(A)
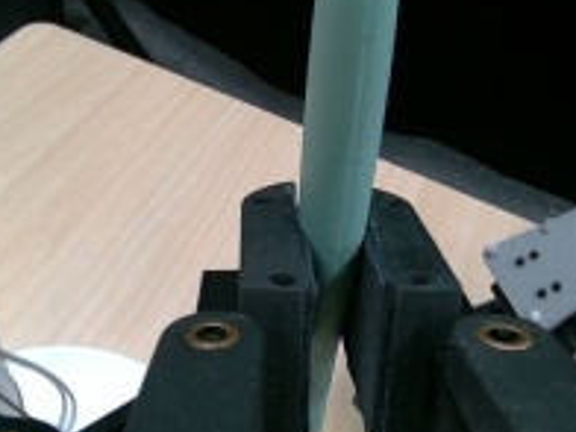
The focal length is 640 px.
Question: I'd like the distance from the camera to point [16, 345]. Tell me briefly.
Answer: I'd estimate 40.4 cm.

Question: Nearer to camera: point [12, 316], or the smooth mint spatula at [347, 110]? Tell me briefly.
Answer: I'd say the smooth mint spatula at [347, 110].

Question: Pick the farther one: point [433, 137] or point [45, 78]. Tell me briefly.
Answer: Probably point [433, 137].

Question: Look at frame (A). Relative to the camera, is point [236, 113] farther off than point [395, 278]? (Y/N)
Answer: Y

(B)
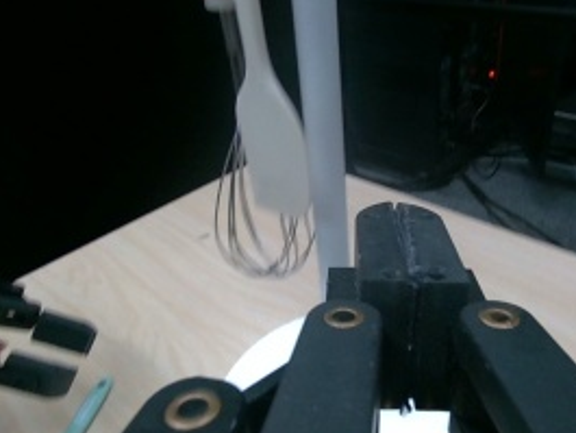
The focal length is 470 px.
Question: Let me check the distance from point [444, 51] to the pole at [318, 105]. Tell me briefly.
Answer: About 169.1 cm, straight-line.

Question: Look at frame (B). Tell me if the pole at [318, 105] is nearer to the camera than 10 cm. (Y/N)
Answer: N

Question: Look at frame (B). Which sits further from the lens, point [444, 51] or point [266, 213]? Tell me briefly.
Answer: Looks like point [444, 51].

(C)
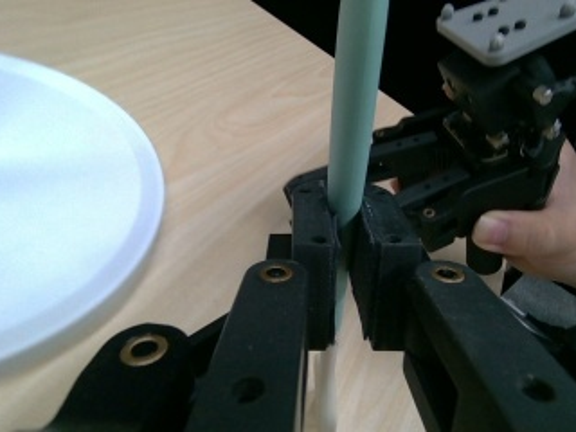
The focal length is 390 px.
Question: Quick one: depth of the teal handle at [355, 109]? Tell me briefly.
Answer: It's roughly 8.4 cm from the lens.

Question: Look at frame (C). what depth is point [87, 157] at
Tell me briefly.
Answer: Looks like 23.7 cm.

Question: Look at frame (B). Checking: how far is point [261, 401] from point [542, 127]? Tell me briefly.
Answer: About 183.0 cm.

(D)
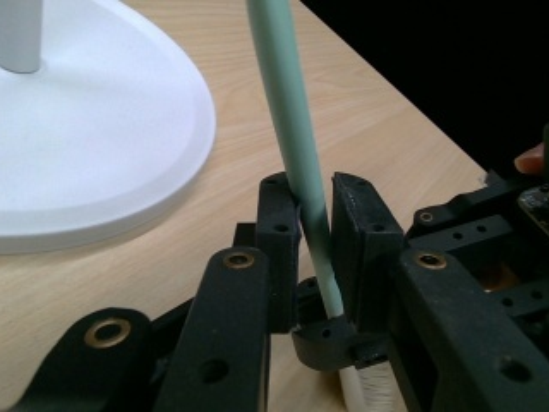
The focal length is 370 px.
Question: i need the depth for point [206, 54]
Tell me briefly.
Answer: The depth is 30.1 cm.

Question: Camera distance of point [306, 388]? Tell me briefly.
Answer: About 16.7 cm from the camera.

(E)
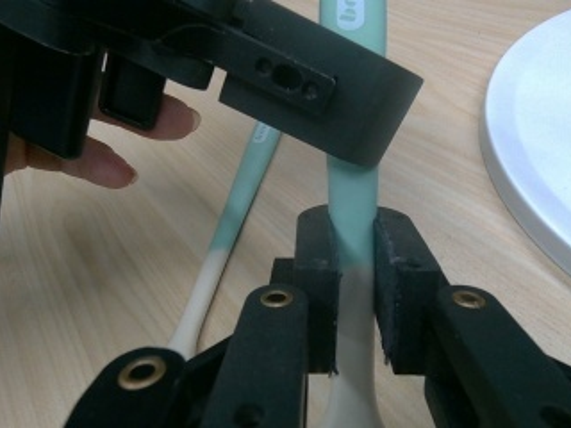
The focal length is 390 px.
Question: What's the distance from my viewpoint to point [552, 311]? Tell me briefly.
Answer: About 12.4 cm from the camera.

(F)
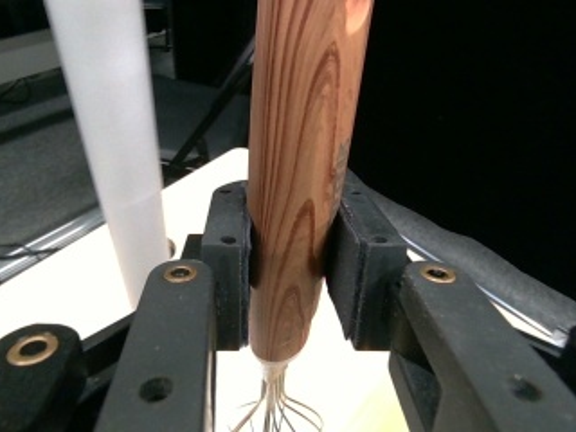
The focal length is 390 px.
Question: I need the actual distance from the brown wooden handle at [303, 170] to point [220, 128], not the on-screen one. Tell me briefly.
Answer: I'd say 107.9 cm.

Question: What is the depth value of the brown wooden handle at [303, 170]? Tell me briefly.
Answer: Its depth is about 8.4 cm.

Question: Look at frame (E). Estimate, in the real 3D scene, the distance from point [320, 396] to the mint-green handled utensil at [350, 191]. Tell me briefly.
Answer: Roughly 6.4 cm in a straight line.

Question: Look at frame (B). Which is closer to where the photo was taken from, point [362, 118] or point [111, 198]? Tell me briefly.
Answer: Looks like point [111, 198].

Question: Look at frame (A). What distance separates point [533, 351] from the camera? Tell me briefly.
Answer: It's roughly 7.3 cm from the lens.

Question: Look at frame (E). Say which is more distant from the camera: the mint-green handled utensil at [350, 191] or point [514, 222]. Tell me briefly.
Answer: Point [514, 222] lies farther out.

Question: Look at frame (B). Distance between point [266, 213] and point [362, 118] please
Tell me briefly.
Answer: ~122.5 cm

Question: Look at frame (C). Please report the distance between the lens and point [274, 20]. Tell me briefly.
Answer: Depth: 47.4 cm.

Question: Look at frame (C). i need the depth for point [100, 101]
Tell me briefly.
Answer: Roughly 26.6 cm from the viewpoint.

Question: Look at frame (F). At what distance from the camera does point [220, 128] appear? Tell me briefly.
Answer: Around 111.6 cm.

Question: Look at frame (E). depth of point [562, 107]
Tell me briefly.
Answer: Roughly 16.1 cm from the viewpoint.

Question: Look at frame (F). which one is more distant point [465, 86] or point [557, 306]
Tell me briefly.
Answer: Point [557, 306] lies farther out.

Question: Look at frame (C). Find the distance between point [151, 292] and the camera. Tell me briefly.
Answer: The camera is 21.0 cm from point [151, 292].

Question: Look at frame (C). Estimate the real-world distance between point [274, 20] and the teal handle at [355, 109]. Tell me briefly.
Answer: 44.6 cm

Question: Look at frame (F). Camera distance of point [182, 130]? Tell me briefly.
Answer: About 100.9 cm.

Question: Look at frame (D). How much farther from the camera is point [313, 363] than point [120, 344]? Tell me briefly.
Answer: Point [313, 363] sits 6.8 cm further back.

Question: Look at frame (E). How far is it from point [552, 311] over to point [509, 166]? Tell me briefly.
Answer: That's roughly 5.8 cm.

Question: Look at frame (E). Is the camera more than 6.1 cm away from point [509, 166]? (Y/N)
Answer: Y

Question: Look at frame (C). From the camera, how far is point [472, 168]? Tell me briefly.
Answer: 18.9 cm, roughly.

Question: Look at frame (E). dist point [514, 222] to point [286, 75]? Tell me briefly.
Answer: About 12.4 cm apart.

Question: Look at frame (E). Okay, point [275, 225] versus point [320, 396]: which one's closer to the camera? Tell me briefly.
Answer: point [320, 396]

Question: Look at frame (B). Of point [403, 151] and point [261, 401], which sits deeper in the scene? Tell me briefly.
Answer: Point [403, 151], by depth.

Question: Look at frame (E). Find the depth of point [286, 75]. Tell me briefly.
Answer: Its depth is about 6.7 cm.

